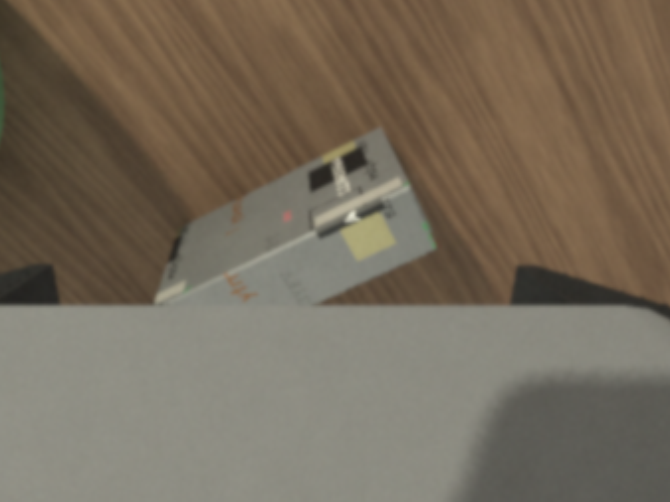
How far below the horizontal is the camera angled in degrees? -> 59
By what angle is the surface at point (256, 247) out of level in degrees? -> 89
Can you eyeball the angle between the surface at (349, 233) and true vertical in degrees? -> 90
